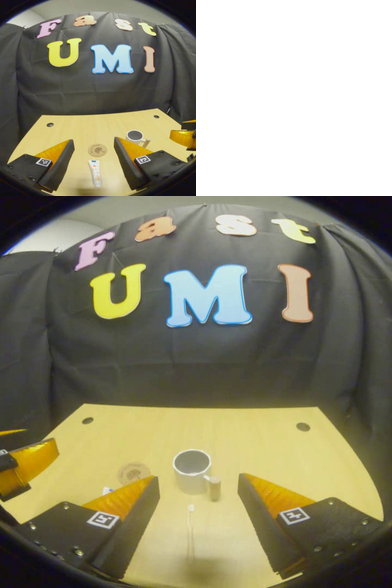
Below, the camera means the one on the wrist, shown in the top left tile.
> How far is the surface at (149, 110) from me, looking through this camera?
0.780 m
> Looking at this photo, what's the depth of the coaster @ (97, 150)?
0.355 m
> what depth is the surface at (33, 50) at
0.640 m
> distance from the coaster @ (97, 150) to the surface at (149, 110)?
0.695 m
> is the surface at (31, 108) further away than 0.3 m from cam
Yes
